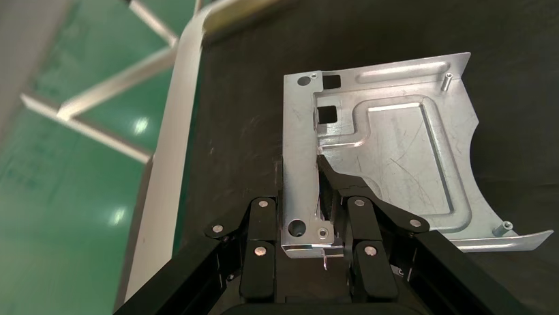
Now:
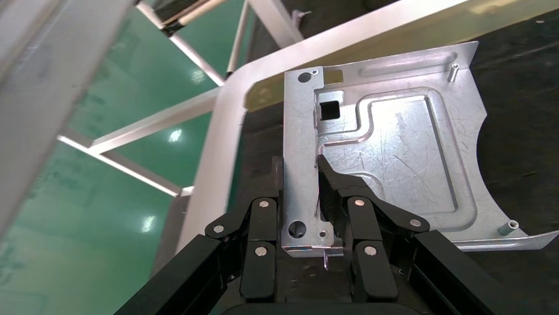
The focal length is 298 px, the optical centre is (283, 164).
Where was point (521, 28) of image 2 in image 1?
out of view
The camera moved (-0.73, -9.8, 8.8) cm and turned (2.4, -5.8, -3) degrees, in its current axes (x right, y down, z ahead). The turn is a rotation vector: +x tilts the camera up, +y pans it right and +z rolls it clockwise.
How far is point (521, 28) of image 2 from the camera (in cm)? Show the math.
Match in image 1: out of view, so can't triangulate
Depth ≈ 20.7 cm
